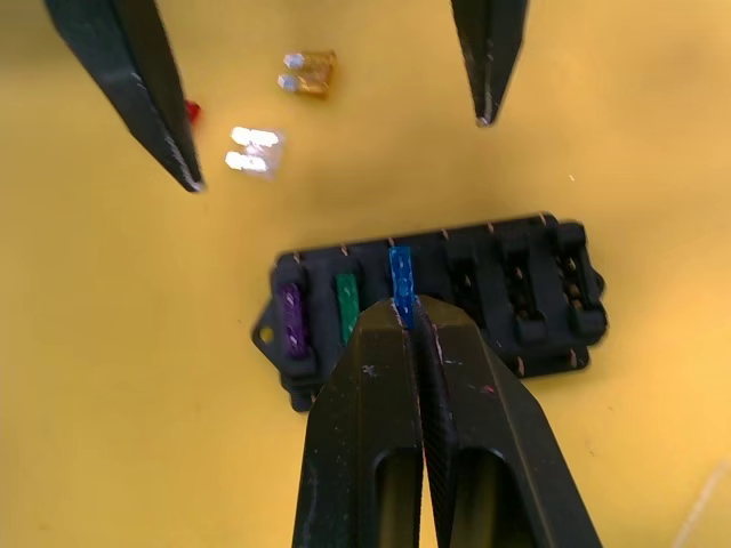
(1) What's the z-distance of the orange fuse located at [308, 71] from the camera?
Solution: Roughly 0.164 meters
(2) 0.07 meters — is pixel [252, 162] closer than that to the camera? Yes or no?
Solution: No
